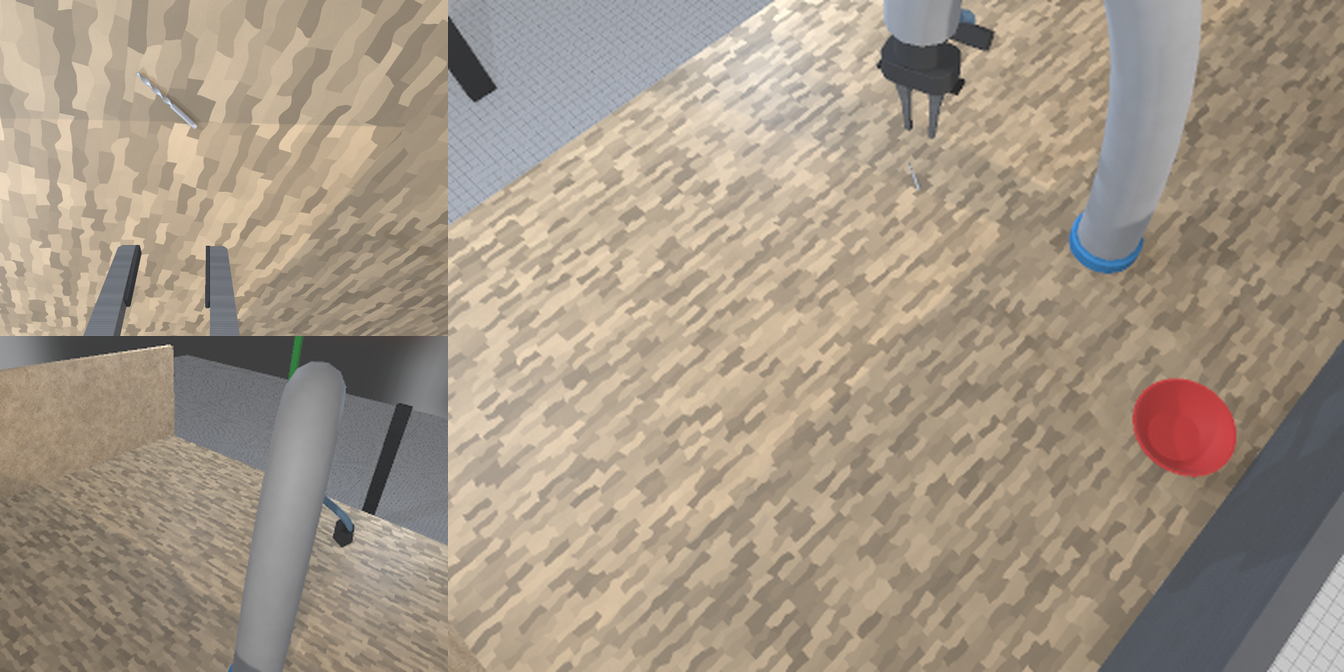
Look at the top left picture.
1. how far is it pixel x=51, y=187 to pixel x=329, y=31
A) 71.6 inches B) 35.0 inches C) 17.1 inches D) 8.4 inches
D) 8.4 inches
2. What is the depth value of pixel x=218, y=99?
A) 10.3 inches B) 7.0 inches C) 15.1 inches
B) 7.0 inches
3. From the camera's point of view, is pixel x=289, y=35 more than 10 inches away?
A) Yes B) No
B) No
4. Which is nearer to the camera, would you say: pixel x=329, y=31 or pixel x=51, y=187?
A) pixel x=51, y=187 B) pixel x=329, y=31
B) pixel x=329, y=31
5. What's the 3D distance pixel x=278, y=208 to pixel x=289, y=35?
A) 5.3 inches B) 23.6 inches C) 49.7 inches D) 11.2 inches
A) 5.3 inches
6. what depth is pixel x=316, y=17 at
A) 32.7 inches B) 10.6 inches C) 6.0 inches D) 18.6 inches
C) 6.0 inches
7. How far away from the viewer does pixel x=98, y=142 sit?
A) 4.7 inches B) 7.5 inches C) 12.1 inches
B) 7.5 inches
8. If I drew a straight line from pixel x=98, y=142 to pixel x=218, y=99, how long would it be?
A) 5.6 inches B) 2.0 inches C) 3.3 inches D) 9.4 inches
C) 3.3 inches
